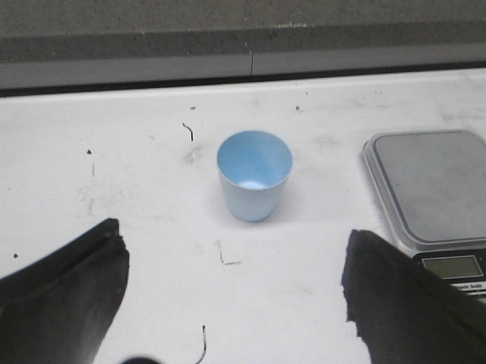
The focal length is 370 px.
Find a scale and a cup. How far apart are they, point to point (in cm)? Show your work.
Scale: pixel (427, 174), depth: about 41.2 cm
Cup: pixel (254, 157), depth: about 40.8 cm
Difference in the image plane: about 19.2 cm
Depth difference = 41.2 - 40.8 = 0.4 cm
Distance = sqrt(difference in the image plane^2 + depth difference^2) = sqrt(19.2^2 + 0.4^2) = 19.2 cm
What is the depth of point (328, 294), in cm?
36.6
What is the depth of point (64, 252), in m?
0.09
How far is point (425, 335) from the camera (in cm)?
7.6
